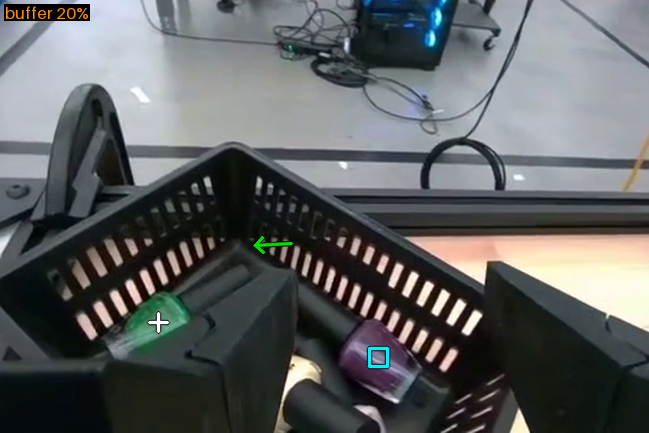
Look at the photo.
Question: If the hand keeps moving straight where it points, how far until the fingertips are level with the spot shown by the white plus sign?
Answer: Approx. 4.2 centimeters

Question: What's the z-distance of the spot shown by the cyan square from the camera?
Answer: Approx. 16.5 centimeters

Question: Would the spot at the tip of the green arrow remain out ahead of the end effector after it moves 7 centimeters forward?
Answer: Yes

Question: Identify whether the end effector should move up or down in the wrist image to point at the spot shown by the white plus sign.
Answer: Down

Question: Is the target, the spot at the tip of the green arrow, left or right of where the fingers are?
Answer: Left

